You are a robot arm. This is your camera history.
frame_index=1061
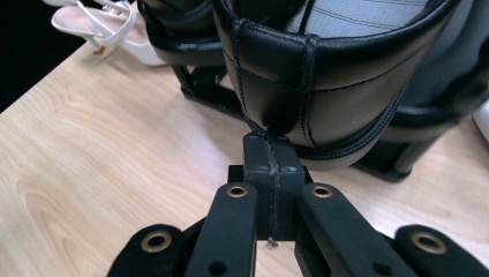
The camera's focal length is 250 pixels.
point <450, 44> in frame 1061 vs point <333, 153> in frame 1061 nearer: point <333, 153> in frame 1061
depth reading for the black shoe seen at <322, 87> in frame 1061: 71 mm
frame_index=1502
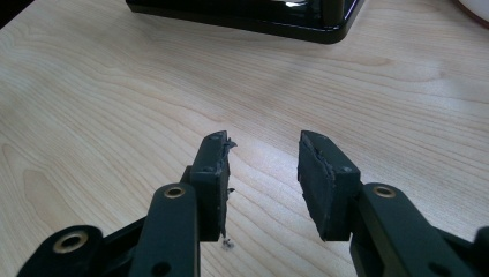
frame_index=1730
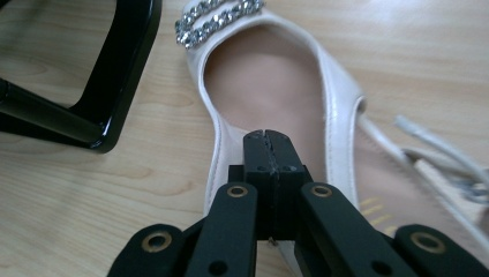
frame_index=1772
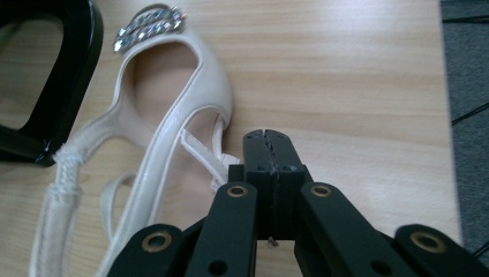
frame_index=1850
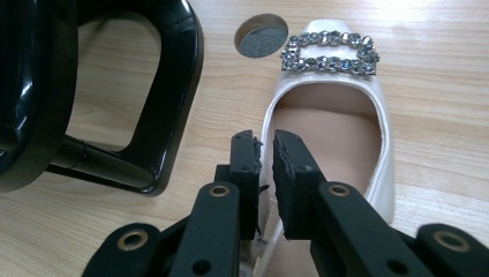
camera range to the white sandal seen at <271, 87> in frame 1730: 172 mm
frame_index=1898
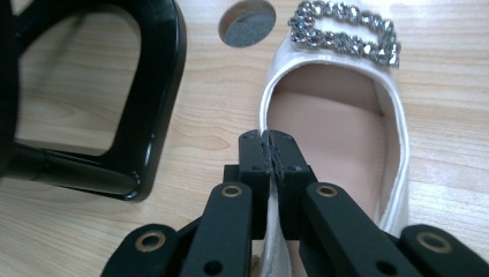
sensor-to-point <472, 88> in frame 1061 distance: 125 mm
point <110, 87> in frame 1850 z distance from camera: 256 mm
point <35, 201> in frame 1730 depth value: 196 mm
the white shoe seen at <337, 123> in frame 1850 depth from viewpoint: 176 mm
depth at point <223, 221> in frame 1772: 61 mm
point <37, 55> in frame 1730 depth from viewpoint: 250 mm
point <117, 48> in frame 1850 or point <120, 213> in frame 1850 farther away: point <117, 48> in frame 1850
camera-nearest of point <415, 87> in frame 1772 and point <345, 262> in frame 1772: point <345, 262> in frame 1772
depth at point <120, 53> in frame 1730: 206 mm
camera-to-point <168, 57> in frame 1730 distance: 208 mm
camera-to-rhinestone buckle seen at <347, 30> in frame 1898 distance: 119 mm
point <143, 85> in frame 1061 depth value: 355 mm
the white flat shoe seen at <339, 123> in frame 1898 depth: 159 mm
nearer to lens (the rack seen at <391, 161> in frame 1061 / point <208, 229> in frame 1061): point <208, 229> in frame 1061
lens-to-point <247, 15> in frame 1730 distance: 164 mm
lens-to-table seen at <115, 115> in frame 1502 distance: 231 mm
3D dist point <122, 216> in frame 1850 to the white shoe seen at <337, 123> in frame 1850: 181 mm
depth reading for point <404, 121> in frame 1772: 157 mm
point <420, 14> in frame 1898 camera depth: 166 mm
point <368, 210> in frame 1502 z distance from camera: 64 mm
